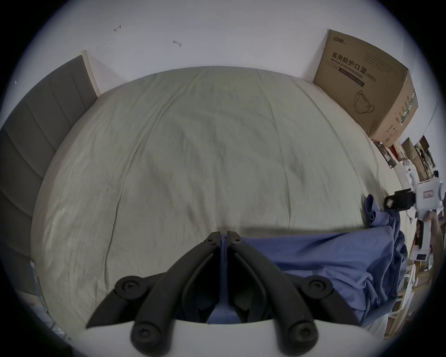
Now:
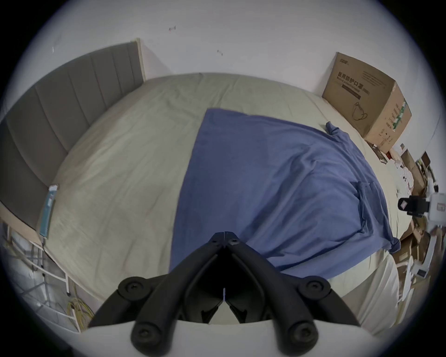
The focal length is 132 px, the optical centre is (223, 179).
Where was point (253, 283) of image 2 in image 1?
on the gripper
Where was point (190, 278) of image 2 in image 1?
on the gripper
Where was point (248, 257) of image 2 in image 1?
on the gripper
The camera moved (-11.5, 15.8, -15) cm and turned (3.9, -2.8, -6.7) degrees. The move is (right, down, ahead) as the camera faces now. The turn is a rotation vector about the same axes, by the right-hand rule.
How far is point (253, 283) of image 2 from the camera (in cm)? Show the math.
In image 1: it moves with the camera, so can't triangulate
Depth by eye ≈ 5.5 cm
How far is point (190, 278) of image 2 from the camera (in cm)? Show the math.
In image 1: it moves with the camera, so can't triangulate
Depth by eye ≈ 5.4 cm
